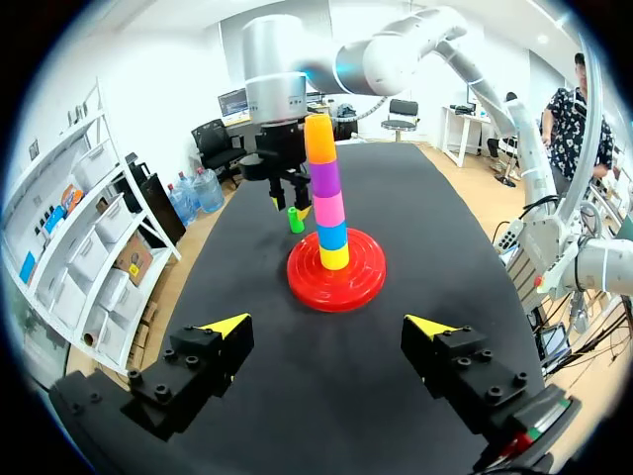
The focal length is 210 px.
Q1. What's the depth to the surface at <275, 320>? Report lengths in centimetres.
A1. Roughly 30.8 centimetres.

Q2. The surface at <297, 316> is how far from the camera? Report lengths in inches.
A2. Roughly 12.2 inches.

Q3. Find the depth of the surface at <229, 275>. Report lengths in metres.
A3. Roughly 0.381 metres.

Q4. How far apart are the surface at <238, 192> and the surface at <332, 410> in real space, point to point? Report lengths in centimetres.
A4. Roughly 64.4 centimetres.

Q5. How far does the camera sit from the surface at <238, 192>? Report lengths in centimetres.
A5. Roughly 63.1 centimetres.

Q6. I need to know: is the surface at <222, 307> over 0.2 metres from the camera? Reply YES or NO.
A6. YES.

